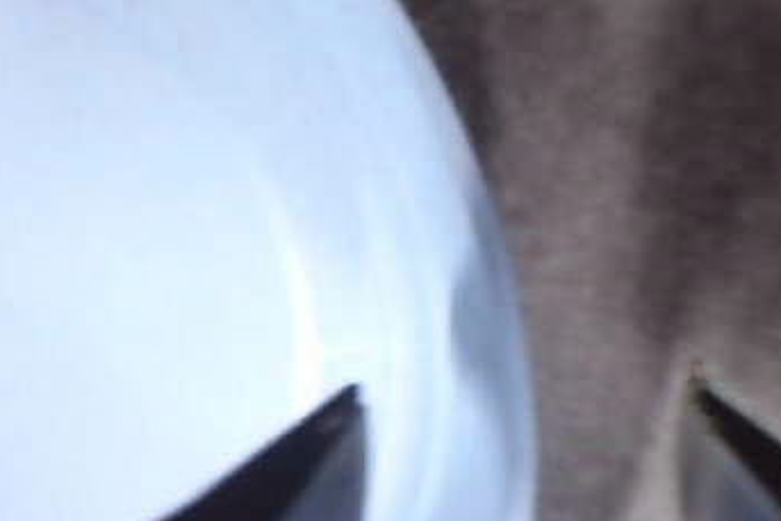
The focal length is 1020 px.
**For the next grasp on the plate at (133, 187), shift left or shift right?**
left

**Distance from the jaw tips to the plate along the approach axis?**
approximately 4.9 centimetres

